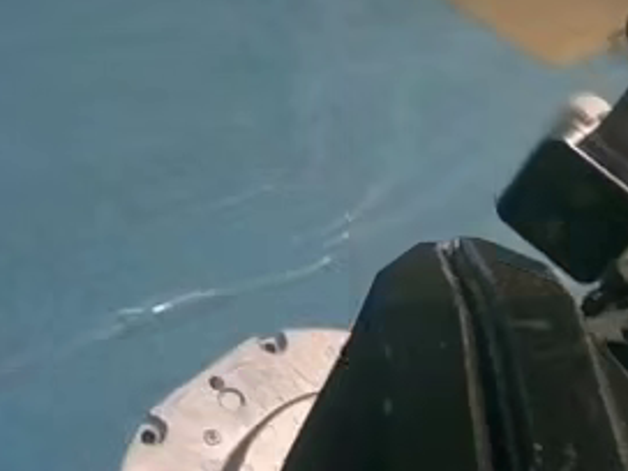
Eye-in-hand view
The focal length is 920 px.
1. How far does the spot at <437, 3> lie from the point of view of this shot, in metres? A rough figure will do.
0.59 metres
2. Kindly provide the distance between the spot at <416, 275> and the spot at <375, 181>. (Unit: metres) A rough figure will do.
0.30 metres
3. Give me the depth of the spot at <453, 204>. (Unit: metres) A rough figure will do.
0.39 metres
